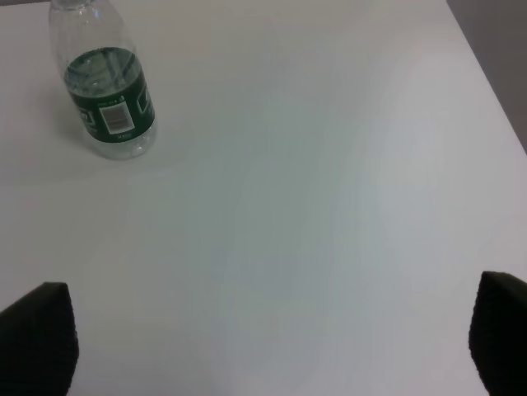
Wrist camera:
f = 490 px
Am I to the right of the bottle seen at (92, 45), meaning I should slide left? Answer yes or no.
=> Yes.
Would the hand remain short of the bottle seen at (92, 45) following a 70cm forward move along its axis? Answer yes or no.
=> No.
